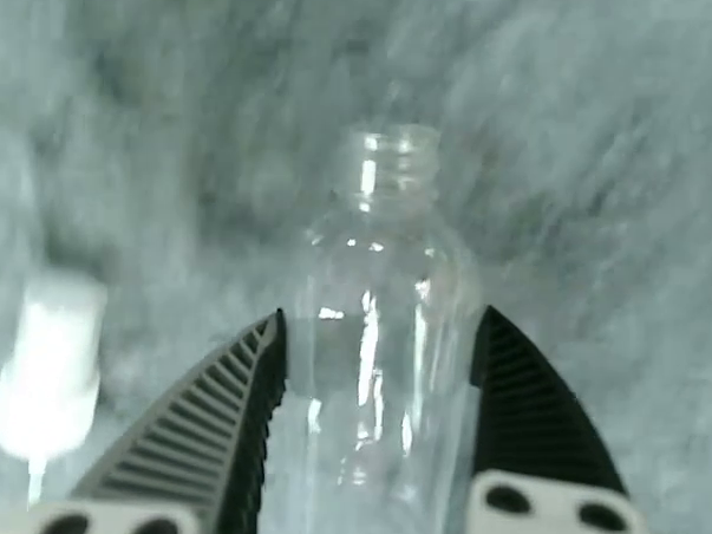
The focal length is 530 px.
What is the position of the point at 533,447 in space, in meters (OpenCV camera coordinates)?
(0.028, 0.029, 0.086)

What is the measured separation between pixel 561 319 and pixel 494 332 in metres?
0.03

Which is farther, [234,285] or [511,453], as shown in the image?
[234,285]

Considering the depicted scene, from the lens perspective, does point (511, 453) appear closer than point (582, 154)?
Yes

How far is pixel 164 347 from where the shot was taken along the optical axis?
138 millimetres

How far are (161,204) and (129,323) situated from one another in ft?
0.11

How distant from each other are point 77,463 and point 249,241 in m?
0.09

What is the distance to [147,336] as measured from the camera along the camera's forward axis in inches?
5.37

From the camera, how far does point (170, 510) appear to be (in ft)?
0.24

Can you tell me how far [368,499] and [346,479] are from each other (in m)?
0.01

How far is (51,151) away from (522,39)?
102 mm

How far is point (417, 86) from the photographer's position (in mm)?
112

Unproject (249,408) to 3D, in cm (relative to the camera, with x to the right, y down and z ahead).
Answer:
(-2.0, 2.6, 10.0)

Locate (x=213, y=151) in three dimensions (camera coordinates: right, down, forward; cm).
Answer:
(-3.1, -2.5, 11.7)

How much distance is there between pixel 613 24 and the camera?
10.7 centimetres

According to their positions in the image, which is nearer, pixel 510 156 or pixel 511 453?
pixel 511 453

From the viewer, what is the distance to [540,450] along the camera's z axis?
8.5cm

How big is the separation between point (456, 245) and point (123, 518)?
87 mm

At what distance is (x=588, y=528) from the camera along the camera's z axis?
70mm

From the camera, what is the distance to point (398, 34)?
0.11m

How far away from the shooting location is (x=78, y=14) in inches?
4.13
